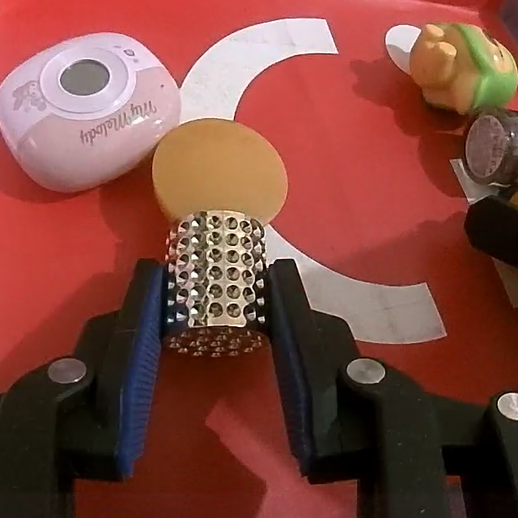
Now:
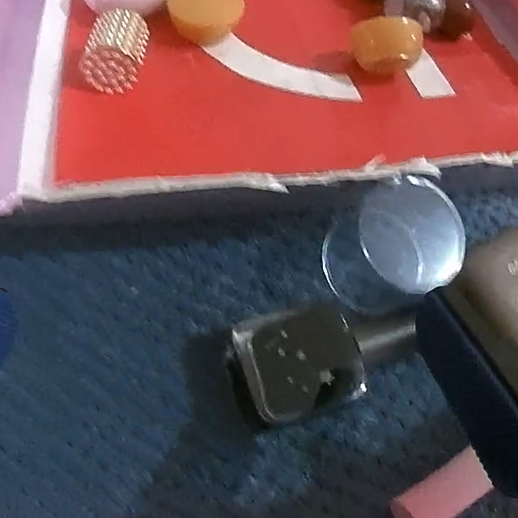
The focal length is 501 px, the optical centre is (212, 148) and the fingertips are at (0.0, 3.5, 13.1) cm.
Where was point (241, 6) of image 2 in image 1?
[280, 176]
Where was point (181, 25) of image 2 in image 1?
[180, 212]
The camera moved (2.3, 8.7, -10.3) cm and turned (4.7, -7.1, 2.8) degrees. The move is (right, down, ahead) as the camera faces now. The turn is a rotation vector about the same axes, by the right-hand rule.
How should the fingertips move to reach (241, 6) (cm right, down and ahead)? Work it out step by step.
Same point in image 1: (280, 176)
Lens distortion: small
With the camera's turn undone = (280, 176) rotated by (-4.7, 7.1, -2.8) degrees = (348, 214)
Parallax in y = 214 − 6 = 208 px
Pixels from centre = 214 − 148 = 66 px
Depth = (focal length × move down − pixels from centre × move ahead) ÷ parallax = (501 × 8.7 − 66 × (-10.3)) ÷ 208 = (4358.7 − (-679.8)) ÷ 208 = 5038.5 ÷ 208 = 24.2 cm
Right of the camera ≈ 1.5 cm
Down from the camera ≈ -7.1 cm
Offset = (right, down, depth) − fingertips = (1.5, -7.1, 24.2) − (0.0, 3.5, 13.1) = (1.5, -10.6, 11.1) cm
Between the fingers? no
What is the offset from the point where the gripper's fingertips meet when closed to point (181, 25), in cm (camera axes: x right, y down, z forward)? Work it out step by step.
Same point in image 1: (180, 212)
Lens distortion: small
With the camera's turn undone = (180, 212) rotated by (-4.7, 7.1, -2.8) degrees = (246, 254)
Parallax in y = 254 − 25 = 229 px
Pixels from centre = 254 − 148 = 106 px
Depth = (focal length × move down − pixels from centre × move ahead) ÷ parallax = (501 × 8.7 − 106 × (-10.3)) ÷ 229 = (4358.7 − (-1091.8)) ÷ 229 = 5450.5 ÷ 229 = 23.8 cm
Right of the camera ≈ -1.5 cm
Down from the camera ≈ -6.0 cm
Offset = (right, down, depth) − fingertips = (-1.5, -6.0, 23.8) − (0.0, 3.5, 13.1) = (-1.5, -9.5, 10.7) cm
Between the fingers? no
